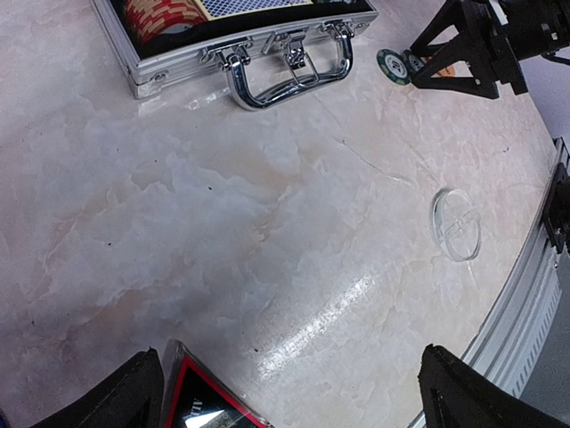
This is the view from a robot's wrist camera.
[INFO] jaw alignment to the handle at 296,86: 1cm right, 8cm up.
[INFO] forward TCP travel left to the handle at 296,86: 15cm.
